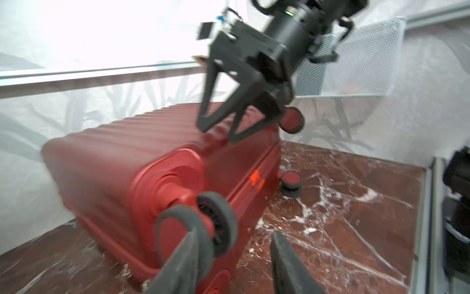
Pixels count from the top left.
> How far to go forward till I'm level with the suitcase at pixel (134, 166)? Answer in centimetres.
Ignoring sideways offset, the suitcase at pixel (134, 166) is ahead of the fingertips along the gripper's axis by 7.5 centimeters.
> The gripper must shift which way to line up with the suitcase at pixel (134, 166), left or right?
From the hand's current position, the suitcase at pixel (134, 166) is to the left.
